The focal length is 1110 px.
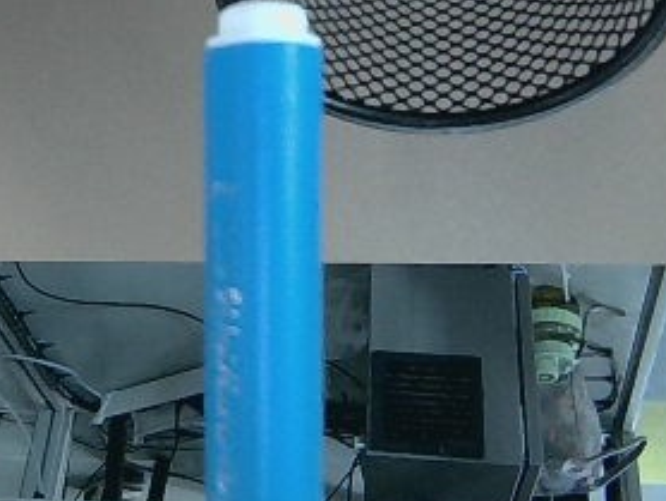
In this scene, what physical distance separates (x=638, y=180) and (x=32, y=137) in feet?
0.754

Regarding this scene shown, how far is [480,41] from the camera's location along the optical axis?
0.266 m

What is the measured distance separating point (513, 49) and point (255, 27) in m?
0.159

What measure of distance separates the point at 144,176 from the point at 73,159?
0.030m

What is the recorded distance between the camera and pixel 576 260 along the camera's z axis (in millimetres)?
476

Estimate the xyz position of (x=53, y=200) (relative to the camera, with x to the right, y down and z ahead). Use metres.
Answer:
(-0.118, -0.021, 0.458)

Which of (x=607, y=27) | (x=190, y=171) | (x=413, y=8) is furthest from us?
(x=190, y=171)

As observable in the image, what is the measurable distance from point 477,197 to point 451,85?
0.184 metres

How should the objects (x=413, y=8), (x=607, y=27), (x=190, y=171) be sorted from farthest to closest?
(x=190, y=171) → (x=413, y=8) → (x=607, y=27)

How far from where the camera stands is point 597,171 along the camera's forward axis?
1.396 ft

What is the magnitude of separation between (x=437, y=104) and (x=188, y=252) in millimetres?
245

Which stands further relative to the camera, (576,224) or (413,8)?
(576,224)

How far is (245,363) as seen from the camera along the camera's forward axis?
0.389 ft

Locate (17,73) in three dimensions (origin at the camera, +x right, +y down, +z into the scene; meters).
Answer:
(-0.114, -0.064, 0.389)

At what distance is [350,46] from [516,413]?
1247mm

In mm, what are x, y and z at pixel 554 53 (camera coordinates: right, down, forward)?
(49, -44, 255)

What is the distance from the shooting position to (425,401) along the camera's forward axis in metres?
1.485

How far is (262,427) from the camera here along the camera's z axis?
120 mm

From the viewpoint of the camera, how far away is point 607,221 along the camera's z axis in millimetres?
453

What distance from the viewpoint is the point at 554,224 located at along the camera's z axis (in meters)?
0.455

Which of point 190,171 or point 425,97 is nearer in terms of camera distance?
point 425,97

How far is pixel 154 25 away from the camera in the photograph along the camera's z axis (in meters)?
0.366
